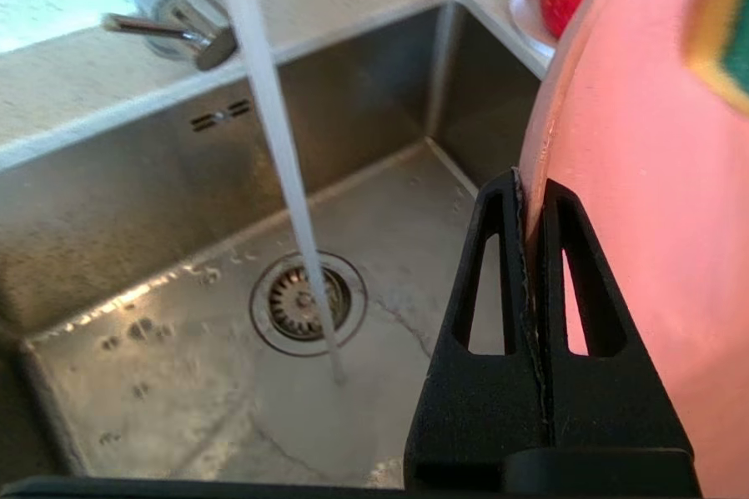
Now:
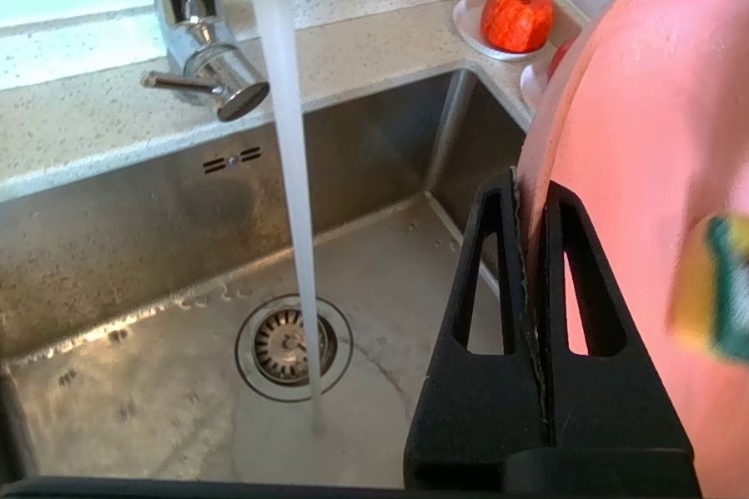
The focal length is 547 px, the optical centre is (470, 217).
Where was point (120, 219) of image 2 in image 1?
[115, 185]
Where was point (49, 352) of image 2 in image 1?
[68, 326]
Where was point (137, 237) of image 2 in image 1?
[135, 203]
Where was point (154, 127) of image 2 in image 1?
[134, 85]
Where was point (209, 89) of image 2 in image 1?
[181, 34]
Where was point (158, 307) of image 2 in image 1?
[168, 275]
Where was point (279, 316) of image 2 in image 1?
[291, 274]
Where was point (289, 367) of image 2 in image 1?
[306, 324]
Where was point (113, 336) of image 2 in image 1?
[128, 306]
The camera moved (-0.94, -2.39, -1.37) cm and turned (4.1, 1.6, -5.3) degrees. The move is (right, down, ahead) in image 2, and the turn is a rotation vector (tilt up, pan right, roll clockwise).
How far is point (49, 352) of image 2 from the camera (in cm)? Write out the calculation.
Match in image 1: (68, 326)
Lens distortion: small
With the camera's turn undone = (68, 326) rotated by (-4.1, -1.6, 5.3) degrees = (27, 330)
Parallax in x = 27 − 49 = -22 px
Pixels from centre = 27 − 470 = -443 px
Depth = (focal length × move right − pixels from centre × move ahead) ÷ parallax = (547 × (-0.94) − (-443) × (-1.37)) ÷ (-22) = (-514.18 − 606.91) ÷ (-22) = -1121.09 ÷ (-22) = 51.0 cm
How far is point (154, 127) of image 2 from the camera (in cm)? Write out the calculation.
Match in image 1: (134, 85)
Lens distortion: small
With the camera's turn undone = (134, 85) rotated by (-4.1, -1.6, 5.3) degrees = (130, 93)
Parallax in y = 93 − 127 = -34 px
Pixels from centre = 93 − 217 = -124 px
Depth = (focal length × move down − pixels from centre × move ahead) ÷ parallax = (547 × (-2.39) − (-124) × (-1.37)) ÷ (-34) = (-1307.33 − 169.88) ÷ (-34) = -1477.21 ÷ (-34) = 43.4 cm
